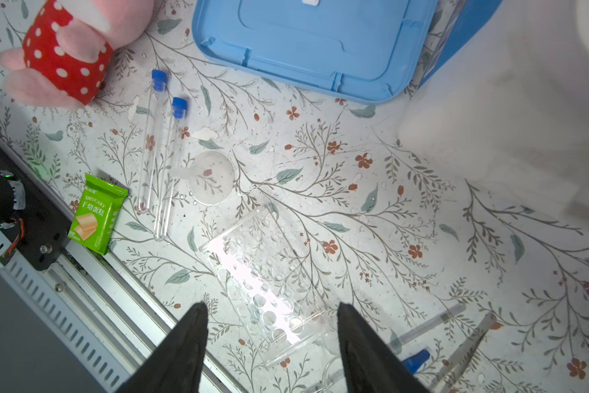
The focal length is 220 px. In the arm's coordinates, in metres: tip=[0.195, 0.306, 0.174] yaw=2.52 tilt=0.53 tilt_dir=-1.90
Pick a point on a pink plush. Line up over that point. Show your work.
Pink plush: pixel (75, 34)
Spot straight below the gripper: (293, 245)
Gap right in the picture ≈ -0.194 m
Gap up in the picture ≈ 0.191 m
Picture right, in the arm's axes = (cos(yaw), sin(yaw)) = (cos(2.52), sin(2.52)) = (-0.813, 0.582)
Picture up, in the arm's axes = (-sin(yaw), cos(yaw)) = (-0.582, -0.813)
Move = gap right × picture right + gap up × picture up = -0.194 × (-0.813, 0.582) + 0.191 × (-0.582, -0.813) = (0.047, -0.268) m
Target = tip + move = (0.195, 0.306) + (0.047, -0.268) = (0.242, 0.038) m
Distance to move = √(0.047² + (-0.268)²) = 0.272 m
Lined up before the move (within 0.02 m)? 0.272 ≥ 0.02, so no
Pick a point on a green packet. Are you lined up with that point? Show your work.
Green packet: pixel (103, 197)
Spot straight below the gripper: (293, 245)
Gap right in the picture ≈ -0.225 m
Gap up in the picture ≈ 0.052 m
Picture right, in the arm's axes = (cos(yaw), sin(yaw)) = (cos(2.52), sin(2.52)) = (-0.813, 0.582)
Picture up, in the arm's axes = (-sin(yaw), cos(yaw)) = (-0.582, -0.813)
Move = gap right × picture right + gap up × picture up = -0.225 × (-0.813, 0.582) + 0.052 × (-0.582, -0.813) = (0.153, -0.173) m
Target = tip + move = (0.195, 0.306) + (0.153, -0.173) = (0.348, 0.133) m
Distance to move = √(0.153² + (-0.173)²) = 0.231 m
Lined up (within 0.02 m)? 0.231 ≥ 0.02, so no
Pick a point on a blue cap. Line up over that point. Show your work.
Blue cap: pixel (160, 77)
Spot straight below the gripper: (293, 245)
Gap right in the picture ≈ -0.154 m
Gap up in the picture ≈ 0.184 m
Picture right, in the arm's axes = (cos(yaw), sin(yaw)) = (cos(2.52), sin(2.52)) = (-0.813, 0.582)
Picture up, in the arm's axes = (-sin(yaw), cos(yaw)) = (-0.582, -0.813)
Move = gap right × picture right + gap up × picture up = -0.154 × (-0.813, 0.582) + 0.184 × (-0.582, -0.813) = (0.018, -0.239) m
Target = tip + move = (0.195, 0.306) + (0.018, -0.239) = (0.213, 0.067) m
Distance to move = √(0.018² + (-0.239)²) = 0.240 m
Lined up before the move (within 0.02 m)? 0.240 ≥ 0.02, so no
